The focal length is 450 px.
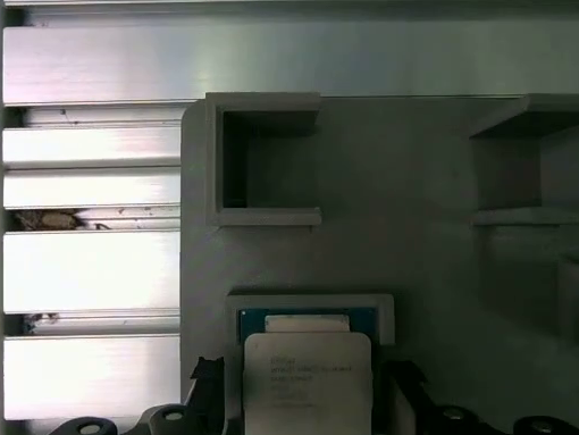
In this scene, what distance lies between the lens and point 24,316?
171mm

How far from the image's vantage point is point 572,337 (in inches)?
6.60

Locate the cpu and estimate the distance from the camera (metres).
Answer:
[307,389], 0.151 metres

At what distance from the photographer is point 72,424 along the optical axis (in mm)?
102

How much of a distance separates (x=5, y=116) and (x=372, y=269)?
153 mm

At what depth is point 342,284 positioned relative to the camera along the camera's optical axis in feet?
0.548

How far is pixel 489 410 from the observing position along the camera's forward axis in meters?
0.170

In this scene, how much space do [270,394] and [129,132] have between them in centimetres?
10.9

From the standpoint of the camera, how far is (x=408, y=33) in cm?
17.4

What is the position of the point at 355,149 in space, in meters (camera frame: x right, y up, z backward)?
(0.025, 0.025, -0.167)

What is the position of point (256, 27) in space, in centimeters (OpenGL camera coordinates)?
(-1.3, 7.3, -17.1)

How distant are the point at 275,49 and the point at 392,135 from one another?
0.183ft

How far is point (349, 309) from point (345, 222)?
0.105ft

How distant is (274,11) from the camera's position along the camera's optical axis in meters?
0.173

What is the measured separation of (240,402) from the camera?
15.4 centimetres

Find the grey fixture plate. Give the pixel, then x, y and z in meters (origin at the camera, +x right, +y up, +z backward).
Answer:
(426, 267), at (0.051, -0.018, -0.168)
